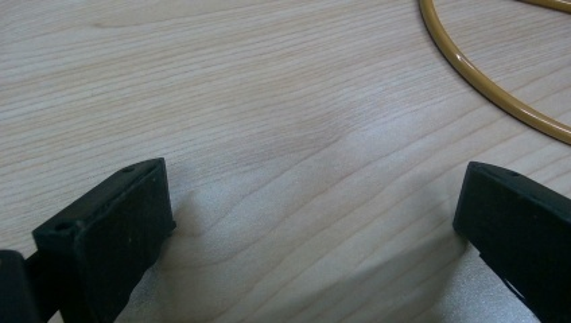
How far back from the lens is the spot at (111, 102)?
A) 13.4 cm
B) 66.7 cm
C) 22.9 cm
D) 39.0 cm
A
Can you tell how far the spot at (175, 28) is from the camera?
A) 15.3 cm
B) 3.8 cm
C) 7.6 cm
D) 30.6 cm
A
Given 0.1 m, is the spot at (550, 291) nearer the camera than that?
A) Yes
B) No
A
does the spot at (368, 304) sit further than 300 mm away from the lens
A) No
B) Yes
A
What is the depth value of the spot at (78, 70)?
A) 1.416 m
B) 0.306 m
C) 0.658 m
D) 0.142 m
D
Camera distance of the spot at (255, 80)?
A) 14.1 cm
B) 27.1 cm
A
